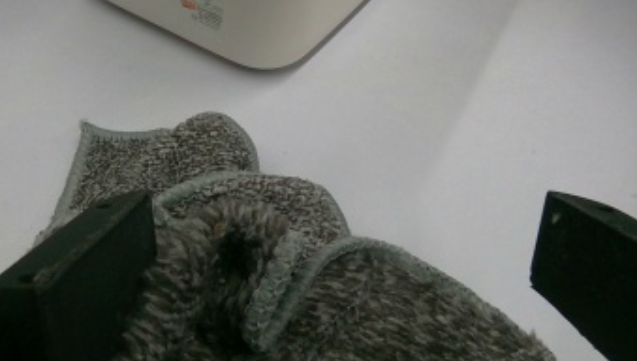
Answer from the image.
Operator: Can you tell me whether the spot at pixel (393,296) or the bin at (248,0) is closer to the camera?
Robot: The closer one is the spot at pixel (393,296).
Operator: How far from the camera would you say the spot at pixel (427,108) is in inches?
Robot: Approximately 9.3 in.
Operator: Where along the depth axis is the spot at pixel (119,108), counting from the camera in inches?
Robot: That's 8.3 in.
